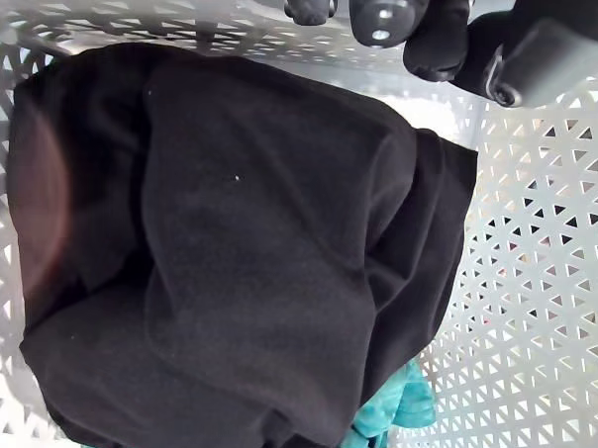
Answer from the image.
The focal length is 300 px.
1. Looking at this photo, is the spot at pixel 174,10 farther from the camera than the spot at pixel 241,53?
no
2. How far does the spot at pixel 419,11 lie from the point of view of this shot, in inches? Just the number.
2.2
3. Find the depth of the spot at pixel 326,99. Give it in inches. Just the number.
3.0
